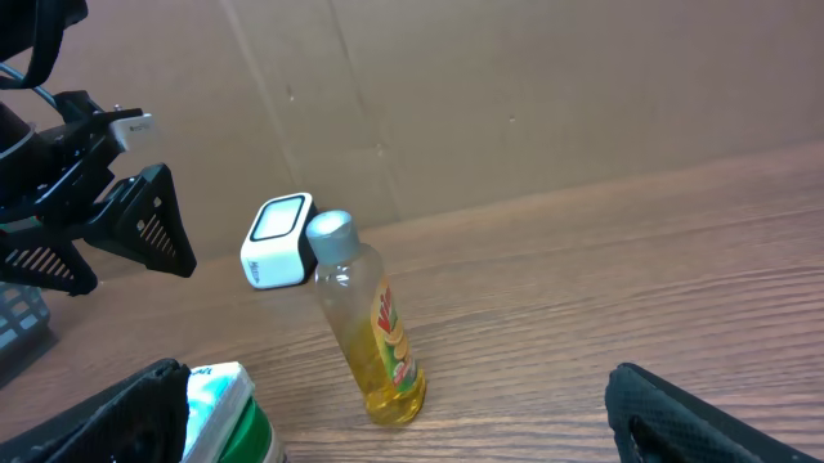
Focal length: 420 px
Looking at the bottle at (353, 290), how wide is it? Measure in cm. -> 4.5 centimetres
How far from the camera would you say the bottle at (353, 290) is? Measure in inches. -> 10.7 inches
